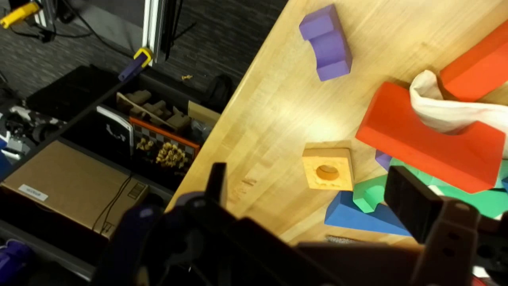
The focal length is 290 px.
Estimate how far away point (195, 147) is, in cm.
140.2
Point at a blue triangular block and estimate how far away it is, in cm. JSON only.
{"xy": [361, 218], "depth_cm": 52.3}
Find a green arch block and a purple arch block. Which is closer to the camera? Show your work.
Green arch block: pixel (368, 193), depth ≈ 49.8 cm
Purple arch block: pixel (327, 43), depth ≈ 35.7 cm
Compare the depths: 35.7 < 49.8
Answer: purple arch block
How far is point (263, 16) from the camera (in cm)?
137.1
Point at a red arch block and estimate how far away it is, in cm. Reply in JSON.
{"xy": [429, 139], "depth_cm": 34.0}
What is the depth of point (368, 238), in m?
0.614
